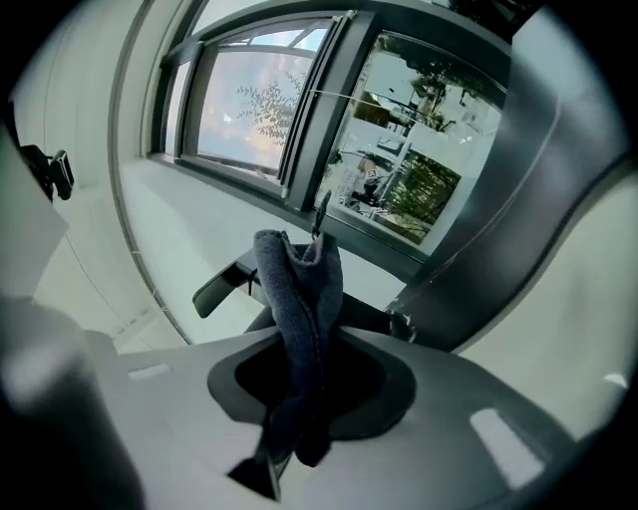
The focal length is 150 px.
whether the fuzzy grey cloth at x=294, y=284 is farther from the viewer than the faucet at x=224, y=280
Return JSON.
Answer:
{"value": false}
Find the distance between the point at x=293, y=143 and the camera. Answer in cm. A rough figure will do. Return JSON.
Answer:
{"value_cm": 41}
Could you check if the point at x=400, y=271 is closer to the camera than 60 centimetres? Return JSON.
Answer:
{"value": true}
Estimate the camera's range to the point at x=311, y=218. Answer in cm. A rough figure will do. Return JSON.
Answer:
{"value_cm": 49}
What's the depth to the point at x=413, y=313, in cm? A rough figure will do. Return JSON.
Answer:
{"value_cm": 12}
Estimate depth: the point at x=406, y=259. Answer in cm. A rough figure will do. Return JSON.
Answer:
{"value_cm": 49}
